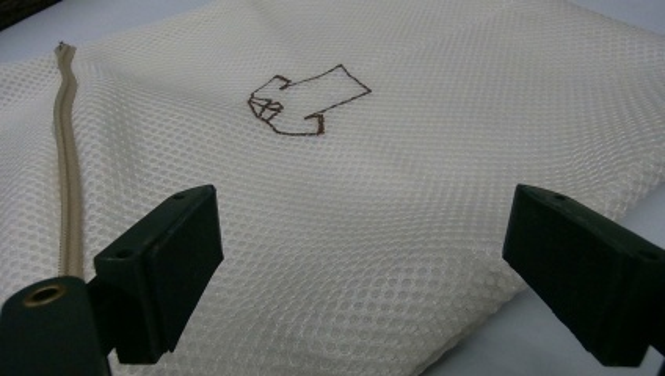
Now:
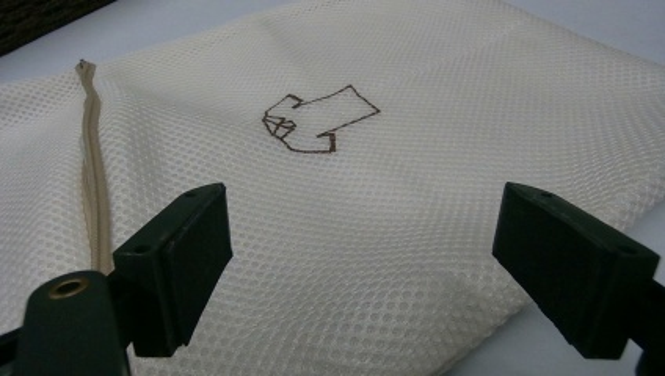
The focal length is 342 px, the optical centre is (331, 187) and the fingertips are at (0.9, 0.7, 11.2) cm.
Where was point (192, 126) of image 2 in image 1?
[172, 108]
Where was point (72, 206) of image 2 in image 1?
[48, 193]
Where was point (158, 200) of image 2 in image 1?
[135, 186]
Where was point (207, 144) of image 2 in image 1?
[189, 128]
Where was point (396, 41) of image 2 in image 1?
[389, 18]
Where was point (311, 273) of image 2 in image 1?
[294, 260]
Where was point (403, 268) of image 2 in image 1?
[391, 254]
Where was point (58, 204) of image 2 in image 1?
[33, 192]
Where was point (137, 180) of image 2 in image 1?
[112, 166]
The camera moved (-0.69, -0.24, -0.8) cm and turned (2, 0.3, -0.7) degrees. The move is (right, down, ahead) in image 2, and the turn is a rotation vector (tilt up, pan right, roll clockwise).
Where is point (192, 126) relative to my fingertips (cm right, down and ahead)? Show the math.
In image 1: (172, 108)
Lens distortion: small
With the camera's turn undone = (172, 108) rotated by (-2, -0.3, 0.7) degrees = (172, 118)
Disparity in x = 172 − 192 = -20 px
Pixels from centre = 172 − 331 = -159 px
Depth = (focal length × move right − pixels from centre × move ahead) ÷ disparity = (342 × (-0.69) − (-159) × (-0.8)) ÷ (-20) = (-235.98 − 127.2) ÷ (-20) = -363.18 ÷ (-20) = 18.2 cm
Right of the camera = (x − centre x) × depth ÷ focal length = (192 − 331) × 18.2 ÷ 342 = -7.4 cm
Down from the camera = (y − centre y) × depth ÷ focal length = (126 − 187) × 18.2 ÷ 342 = -3.2 cm
Offset = (right, down, depth) − fingertips = (-7.4, -3.2, 18.2) − (0.9, 0.7, 11.2) = (-8.3, -3.9, 7.0) cm
Would closing now pinch that exact spot? no
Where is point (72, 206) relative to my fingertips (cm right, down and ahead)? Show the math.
In image 1: (48, 193)
Lens distortion: small
With the camera's turn undone = (48, 193) rotated by (-2, -0.3, 0.7) degrees = (45, 202)
Disparity in x = 45 − 72 = -27 px
Pixels from centre = 45 − 331 = -286 px
Depth = (focal length × move right − pixels from centre × move ahead) ÷ disparity = (342 × (-0.69) − (-286) × (-0.8)) ÷ (-27) = (-235.98 − 228.8) ÷ (-27) = -464.78 ÷ (-27) = 17.2 cm
Right of the camera ≈ -13.2 cm
Down from the camera ≈ 0.9 cm
Offset = (right, down, depth) − fingertips = (-13.2, 0.9, 17.2) − (0.9, 0.7, 11.2) = (-14.1, 0.2, 6.0) cm
Would closing now pinch that exact spot? no
